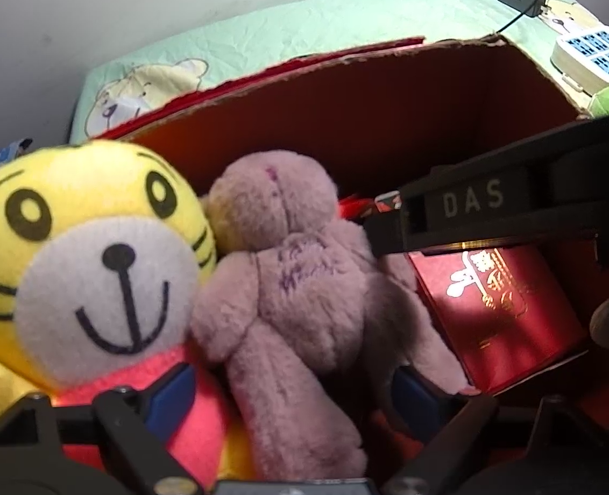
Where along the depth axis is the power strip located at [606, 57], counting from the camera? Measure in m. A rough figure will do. Around 0.33 m.
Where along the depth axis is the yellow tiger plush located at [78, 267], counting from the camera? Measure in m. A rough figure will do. Around 0.11 m.
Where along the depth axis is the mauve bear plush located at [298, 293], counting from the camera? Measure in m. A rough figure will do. Around 0.15 m.
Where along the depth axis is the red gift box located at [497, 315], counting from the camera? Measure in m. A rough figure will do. Around 0.19 m.
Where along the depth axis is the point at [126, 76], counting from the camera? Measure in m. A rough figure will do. Around 0.42 m.
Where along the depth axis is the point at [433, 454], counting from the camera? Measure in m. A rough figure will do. Around 0.07 m.
